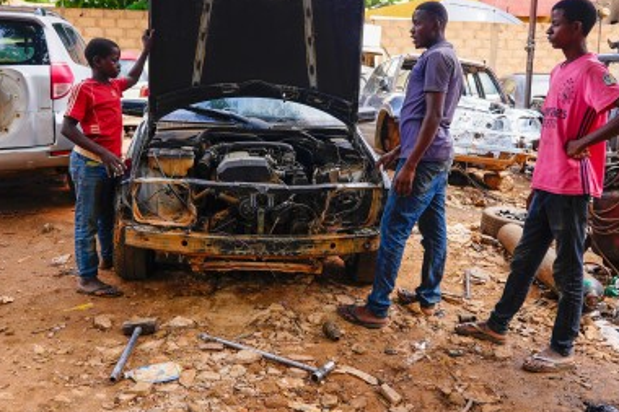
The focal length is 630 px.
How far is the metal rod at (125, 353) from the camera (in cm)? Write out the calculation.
Opposite edges: (140, 326), (112, 382)
True span ≈ 33.5 cm
Span in pixels = √((140 - 112)² + (382 - 326)²) = 63 px
Depth = focal length · true span / span in pixels = 630 · 33.5 / 63 = 335.0 cm
